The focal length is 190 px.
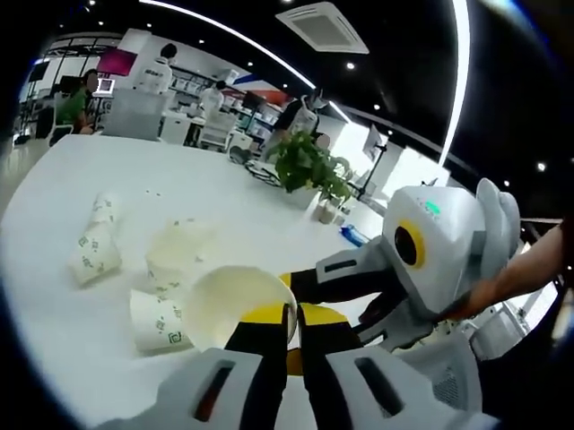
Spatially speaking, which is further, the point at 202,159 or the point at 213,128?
the point at 213,128

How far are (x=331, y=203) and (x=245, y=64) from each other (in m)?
4.353

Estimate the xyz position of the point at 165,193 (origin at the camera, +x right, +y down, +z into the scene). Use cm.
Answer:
(-35.4, -6.3, 44.4)

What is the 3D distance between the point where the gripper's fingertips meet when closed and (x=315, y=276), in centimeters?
6.0

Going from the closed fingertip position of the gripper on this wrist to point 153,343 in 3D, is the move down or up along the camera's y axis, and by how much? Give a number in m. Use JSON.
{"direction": "down", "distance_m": 0.088}

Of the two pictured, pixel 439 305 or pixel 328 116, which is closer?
pixel 439 305

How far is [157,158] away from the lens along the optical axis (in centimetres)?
61.1

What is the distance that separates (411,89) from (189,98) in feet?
13.751

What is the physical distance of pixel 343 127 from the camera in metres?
5.092

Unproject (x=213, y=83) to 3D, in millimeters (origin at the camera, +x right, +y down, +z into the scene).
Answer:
(-1591, -2693, 2944)

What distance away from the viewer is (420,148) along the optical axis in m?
4.134

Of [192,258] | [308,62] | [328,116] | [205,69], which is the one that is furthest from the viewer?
[328,116]

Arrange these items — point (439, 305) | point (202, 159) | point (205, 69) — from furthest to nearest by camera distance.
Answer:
point (205, 69), point (202, 159), point (439, 305)

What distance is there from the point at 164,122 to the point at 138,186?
2.069 m

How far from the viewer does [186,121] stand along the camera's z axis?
196.1 cm

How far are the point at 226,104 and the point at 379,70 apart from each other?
314.2 cm

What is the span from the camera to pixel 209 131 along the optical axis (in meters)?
2.300

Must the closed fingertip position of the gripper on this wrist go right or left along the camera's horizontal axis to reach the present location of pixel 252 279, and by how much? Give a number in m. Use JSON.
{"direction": "left", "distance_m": 0.028}

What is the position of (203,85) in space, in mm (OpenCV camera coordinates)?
(-1765, -2590, 2815)

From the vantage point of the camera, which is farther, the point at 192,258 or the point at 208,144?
the point at 208,144

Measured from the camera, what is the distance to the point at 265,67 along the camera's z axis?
3569mm

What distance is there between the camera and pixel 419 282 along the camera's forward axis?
8.5cm

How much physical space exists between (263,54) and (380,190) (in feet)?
14.957

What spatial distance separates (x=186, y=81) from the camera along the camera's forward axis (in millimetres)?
2513

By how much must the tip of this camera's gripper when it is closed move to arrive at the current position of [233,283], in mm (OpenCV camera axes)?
(-42, 2, 10)

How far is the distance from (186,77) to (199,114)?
108.5 centimetres

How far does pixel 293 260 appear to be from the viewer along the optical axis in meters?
0.467
